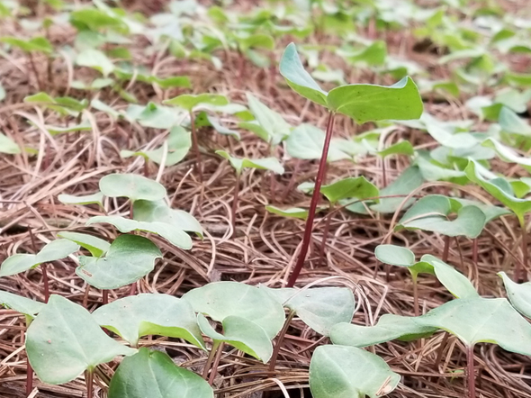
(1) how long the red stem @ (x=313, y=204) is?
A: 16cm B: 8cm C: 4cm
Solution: B
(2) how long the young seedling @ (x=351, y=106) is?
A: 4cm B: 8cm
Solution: B
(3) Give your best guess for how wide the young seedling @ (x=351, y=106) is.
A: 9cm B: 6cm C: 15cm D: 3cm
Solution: B
